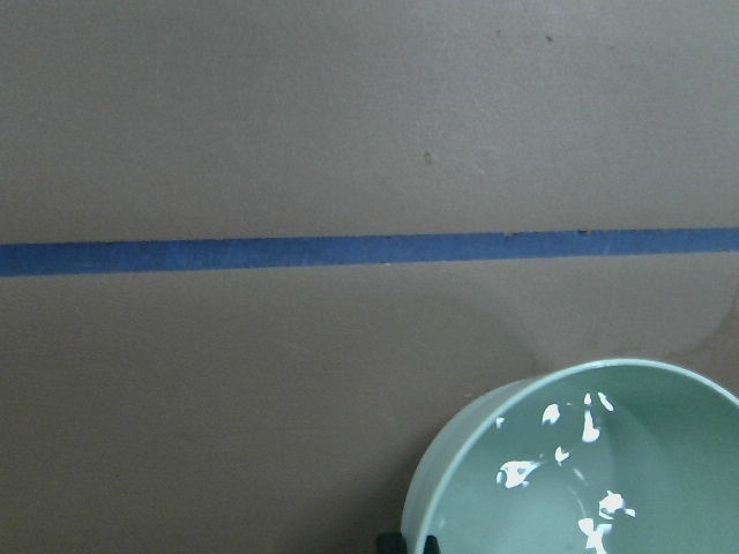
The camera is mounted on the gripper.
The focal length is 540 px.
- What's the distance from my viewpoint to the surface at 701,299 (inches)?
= 8.3
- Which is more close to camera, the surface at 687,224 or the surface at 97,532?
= surface at 97,532
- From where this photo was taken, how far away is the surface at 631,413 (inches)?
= 7.3
